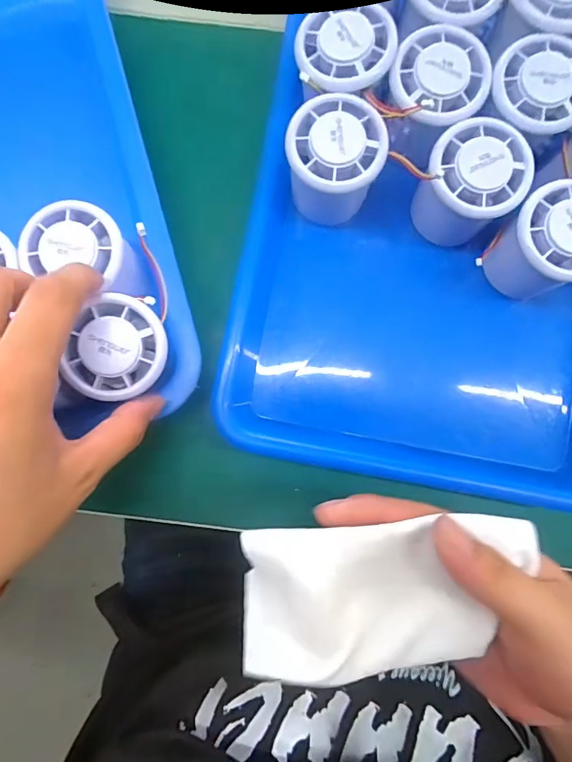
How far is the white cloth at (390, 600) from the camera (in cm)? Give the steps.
Endpoints: (244, 595), (539, 570)
Physical span ≈ 13.6 cm
Span in pixels = √((539 − 244)² + (595 − 570)²) = 296 px
Focal length ≈ 440 px
Distance from the camera = focal length × physical span ÷ span in pixels = 440 × 13.6 ÷ 296 = 20.2 cm
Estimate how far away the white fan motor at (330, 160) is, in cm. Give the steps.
Endpoints: (336, 93), (336, 226)
Physical span ≈ 8.0 cm
Span in pixels = 226 − 93 = 133 px
Distance from the camera = focal length × physical span ÷ span in pixels = 440 × 8.0 ÷ 133 = 26.5 cm
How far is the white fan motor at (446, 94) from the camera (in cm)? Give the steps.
Endpoints: (427, 26), (426, 168)
Physical span ≈ 8.6 cm
Span in pixels = √((427 − 426)² + (168 − 26)²) = 142 px
Distance from the camera = focal length × physical span ÷ span in pixels = 440 × 8.6 ÷ 142 = 26.6 cm
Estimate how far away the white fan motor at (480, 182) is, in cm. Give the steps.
Endpoints: (469, 118), (469, 241)
Physical span ≈ 7.5 cm
Span in pixels = 241 − 118 = 123 px
Distance from the camera = focal length × physical span ÷ span in pixels = 440 × 7.5 ÷ 123 = 26.8 cm
